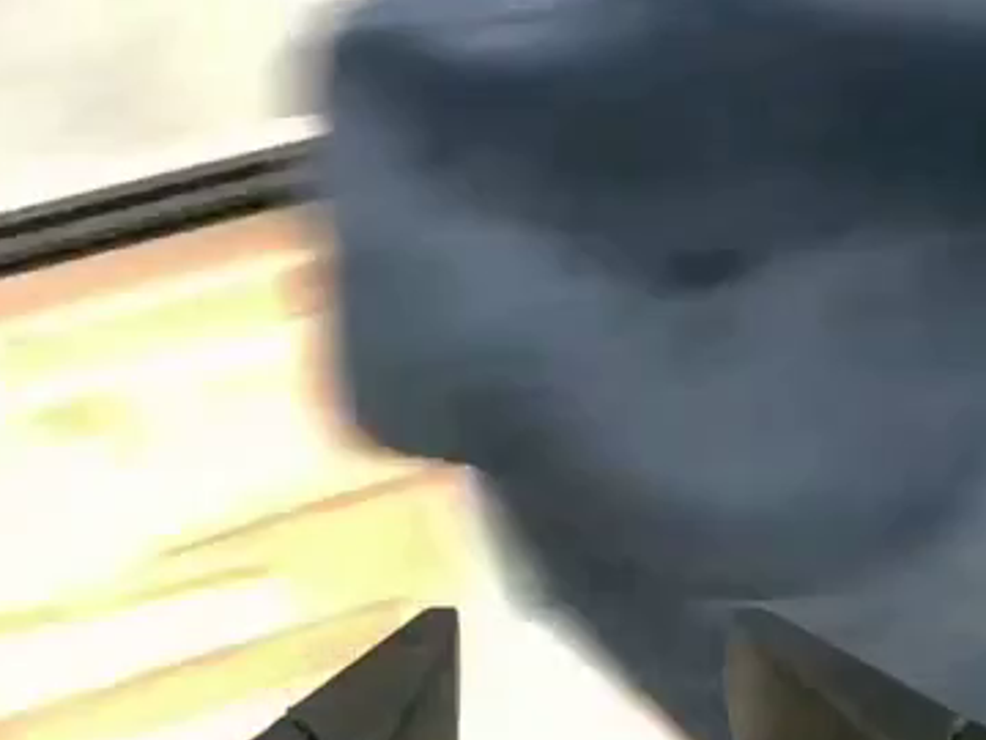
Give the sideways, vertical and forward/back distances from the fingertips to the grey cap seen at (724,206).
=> 5.0 cm to the right; 4.4 cm up; 17.4 cm forward
